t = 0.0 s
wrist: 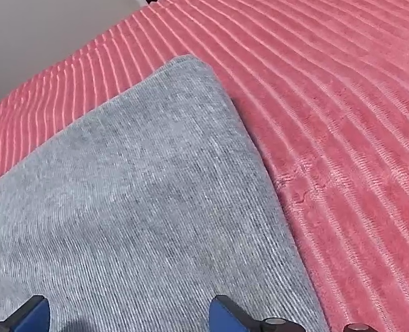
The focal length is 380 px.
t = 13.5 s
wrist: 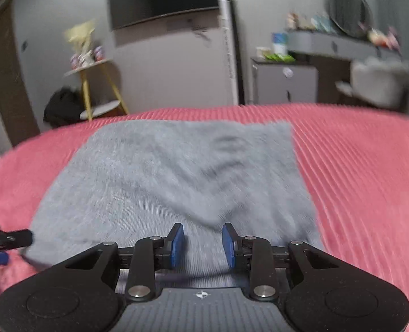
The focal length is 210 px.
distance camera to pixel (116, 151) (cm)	25
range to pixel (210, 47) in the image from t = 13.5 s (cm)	160
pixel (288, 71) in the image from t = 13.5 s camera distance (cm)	119
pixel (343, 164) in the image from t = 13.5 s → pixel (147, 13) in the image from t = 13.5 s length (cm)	181
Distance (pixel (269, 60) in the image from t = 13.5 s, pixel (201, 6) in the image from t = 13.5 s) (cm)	72
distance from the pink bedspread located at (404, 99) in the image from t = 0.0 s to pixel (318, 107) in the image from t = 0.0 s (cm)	5
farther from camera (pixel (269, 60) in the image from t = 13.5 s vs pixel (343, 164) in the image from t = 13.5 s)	pixel (269, 60) in the image from t = 13.5 s
